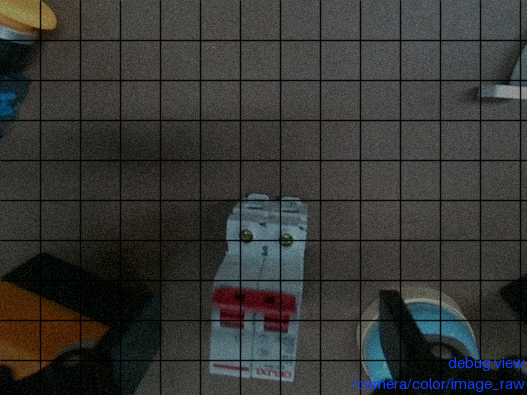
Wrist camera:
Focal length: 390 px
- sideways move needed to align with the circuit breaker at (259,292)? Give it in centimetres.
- left: 0.3 centimetres
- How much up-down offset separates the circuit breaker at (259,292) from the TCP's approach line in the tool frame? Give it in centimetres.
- up: 0.9 centimetres
